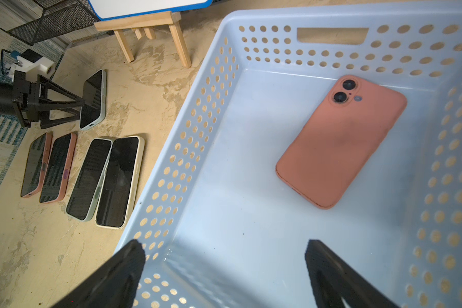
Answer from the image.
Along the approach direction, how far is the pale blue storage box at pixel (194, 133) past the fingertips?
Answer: Something like 0.154 metres.
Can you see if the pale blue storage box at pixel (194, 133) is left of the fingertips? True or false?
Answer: true
